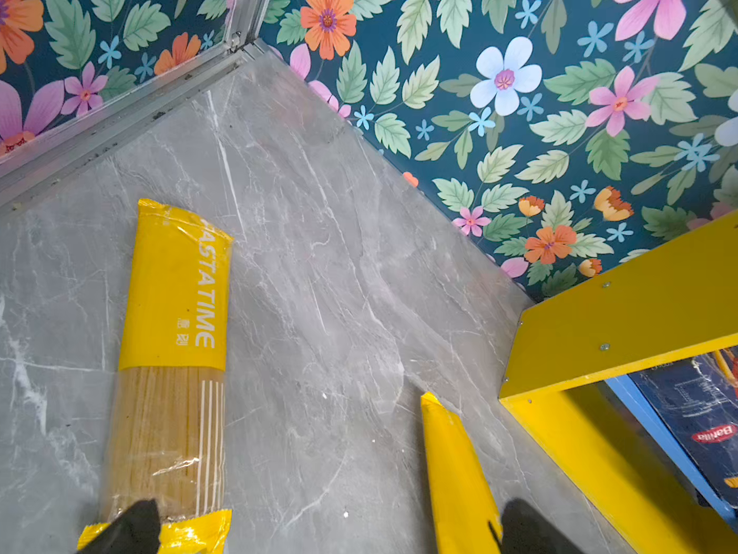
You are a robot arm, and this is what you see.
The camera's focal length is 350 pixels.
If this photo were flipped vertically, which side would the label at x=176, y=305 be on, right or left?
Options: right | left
left
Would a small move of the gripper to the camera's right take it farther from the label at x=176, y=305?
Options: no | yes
yes
